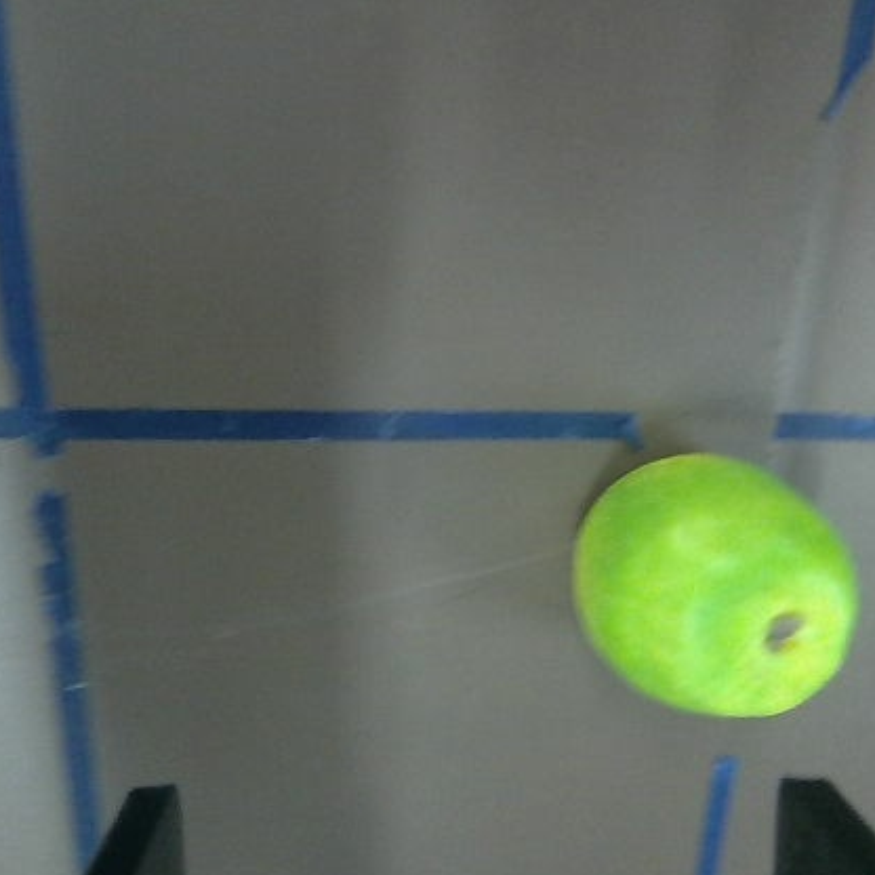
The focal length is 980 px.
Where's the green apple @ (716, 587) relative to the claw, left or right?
right

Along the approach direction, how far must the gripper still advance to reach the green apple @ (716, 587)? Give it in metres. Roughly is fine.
around 0.12 metres

